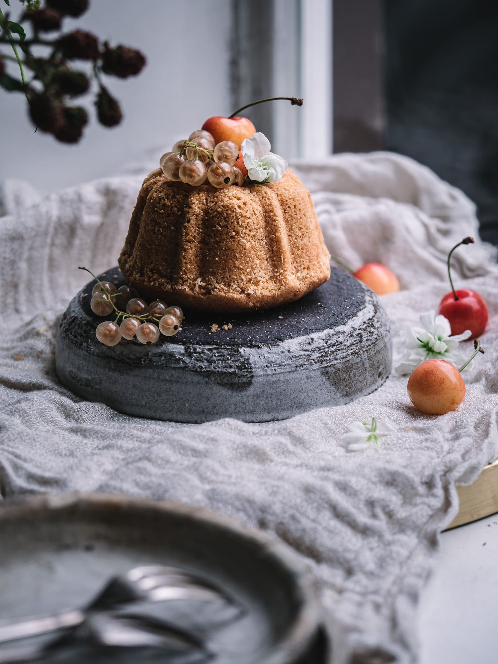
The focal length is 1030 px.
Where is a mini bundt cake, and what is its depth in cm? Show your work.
Pixel: (224, 244)
Opposite edges: (124, 242), (326, 248)
Span in pixels = √((326 − 124)² + (248 − 242)²) = 202 px
True span ≈ 8.6 cm
Depth = focal length × true span / span in pixels = 1030 × 8.6 / 202 = 43.9 cm
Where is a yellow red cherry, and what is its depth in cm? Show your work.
Pixel: (438, 385)
Opposite edges: (414, 405), (480, 348)
Span in pixels = √((480 − 414)² + (405 − 348)²) = 87 px
True span ≈ 3.7 cm
Depth = focal length × true span / span in pixels = 1030 × 3.7 / 87 = 43.8 cm
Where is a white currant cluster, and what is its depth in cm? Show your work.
Pixel: (131, 314)
Opposite edges: (90, 302), (179, 328)
Span in pixels = √((179 − 90)² + (328 − 302)²) = 93 px
True span ≈ 3.9 cm
Depth = focal length × true span / span in pixels = 1030 × 3.9 / 93 = 43.2 cm
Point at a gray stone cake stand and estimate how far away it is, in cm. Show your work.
Pixel: (233, 358)
Opposite edges: (58, 371), (390, 344)
Span in pixels = √((390 − 58)² + (371 − 344)²) = 333 px
True span ≈ 14.0 cm
Depth = focal length × true span / span in pixels = 1030 × 14.0 / 333 = 43.3 cm
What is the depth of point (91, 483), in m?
0.384
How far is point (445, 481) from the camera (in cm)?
37.7
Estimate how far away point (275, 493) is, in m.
0.372
